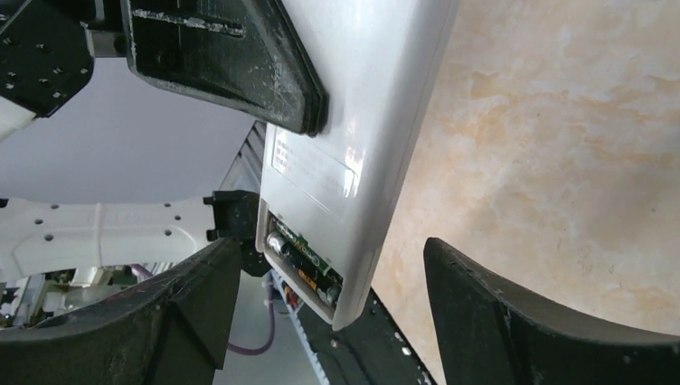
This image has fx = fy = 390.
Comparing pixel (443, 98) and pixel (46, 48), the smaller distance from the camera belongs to pixel (46, 48).
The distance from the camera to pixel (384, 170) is 105 mm.
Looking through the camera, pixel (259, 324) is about 583 mm away.
